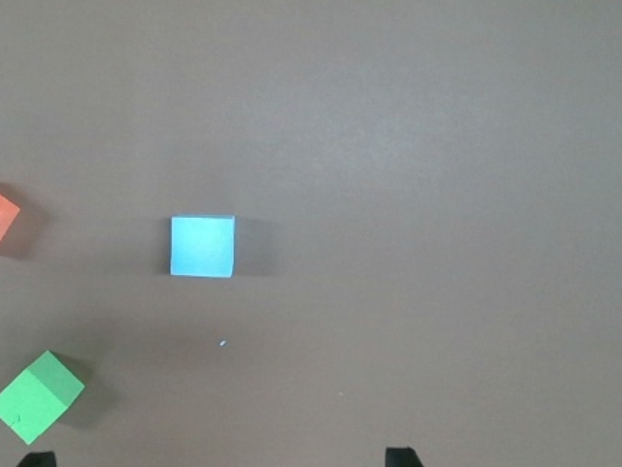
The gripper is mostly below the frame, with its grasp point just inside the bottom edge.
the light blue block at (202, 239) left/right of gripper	left
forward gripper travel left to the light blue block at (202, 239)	39 centimeters
